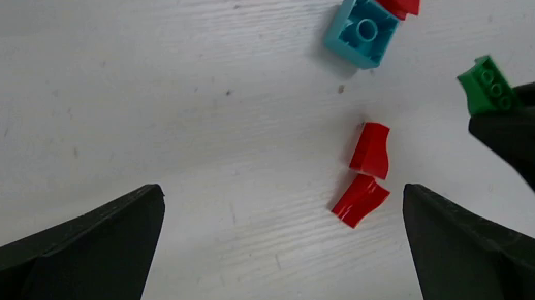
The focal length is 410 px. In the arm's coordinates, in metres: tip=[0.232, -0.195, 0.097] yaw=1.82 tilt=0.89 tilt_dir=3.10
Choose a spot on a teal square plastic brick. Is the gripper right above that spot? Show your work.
Teal square plastic brick: at (360, 31)
Spot straight below the gripper: (233, 169)
Offset right in the picture ~ 0.074 m
Offset up in the picture ~ 0.081 m
Picture right, in the arm's axes = (cos(yaw), sin(yaw)) = (cos(1.82), sin(1.82)) = (-0.247, 0.969)
Picture up, in the arm's axes = (-sin(yaw), cos(yaw)) = (-0.969, -0.247)
Move = offset right * picture right + offset up * picture up = 0.074 * (-0.247, 0.969) + 0.081 * (-0.969, -0.247) = (-0.097, 0.052) m
Target = tip + move = (0.232, -0.195) + (-0.097, 0.052) = (0.135, -0.143) m
Length of the move = sqrt((-0.097)**2 + 0.052**2) = 0.110 m
Lined up (within 0.02 m)? 0.110 >= 0.02, so no
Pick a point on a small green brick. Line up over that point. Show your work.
Small green brick: at (490, 93)
Spot straight below the gripper: (233, 169)
Offset right in the picture ~ 0.106 m
Offset up in the picture ~ 0.040 m
Picture right, in the arm's axes = (cos(yaw), sin(yaw)) = (cos(1.82), sin(1.82)) = (-0.247, 0.969)
Picture up, in the arm's axes = (-sin(yaw), cos(yaw)) = (-0.969, -0.247)
Move = offset right * picture right + offset up * picture up = 0.106 * (-0.247, 0.969) + 0.040 * (-0.969, -0.247) = (-0.065, 0.093) m
Target = tip + move = (0.232, -0.195) + (-0.065, 0.093) = (0.167, -0.102) m
Length of the move = sqrt((-0.065)**2 + 0.093**2) = 0.113 m
Lined up before the move (within 0.02 m)? 0.113 >= 0.02, so no
